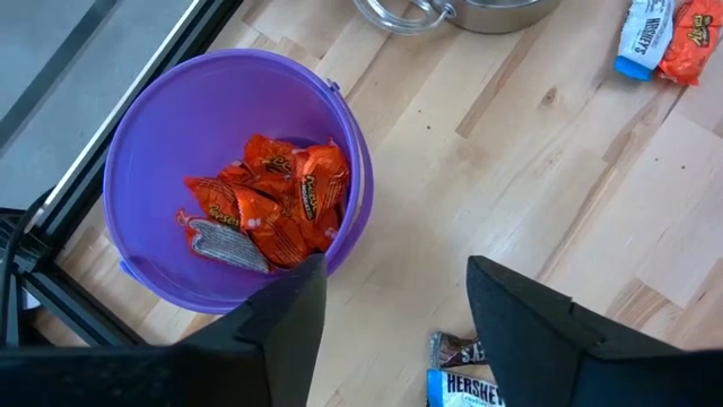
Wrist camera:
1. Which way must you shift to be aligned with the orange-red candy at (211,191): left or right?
left
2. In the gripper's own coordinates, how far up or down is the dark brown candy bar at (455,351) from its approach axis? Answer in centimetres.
down by 13.8cm
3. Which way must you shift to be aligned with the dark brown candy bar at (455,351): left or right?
right
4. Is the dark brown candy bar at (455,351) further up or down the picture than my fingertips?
down
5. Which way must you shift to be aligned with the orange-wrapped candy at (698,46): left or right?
right
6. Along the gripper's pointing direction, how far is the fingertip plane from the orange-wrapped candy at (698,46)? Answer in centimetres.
roughly 20.3cm
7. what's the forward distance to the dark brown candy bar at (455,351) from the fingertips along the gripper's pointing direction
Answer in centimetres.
roughly 12.2cm
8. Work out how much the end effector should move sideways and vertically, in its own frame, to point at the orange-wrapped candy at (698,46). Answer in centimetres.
right by 24.1cm and up by 7.5cm
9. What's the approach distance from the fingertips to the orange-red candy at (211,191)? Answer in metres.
roughly 0.153m
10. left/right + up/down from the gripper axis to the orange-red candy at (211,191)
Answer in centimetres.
left by 12.0cm and down by 2.4cm
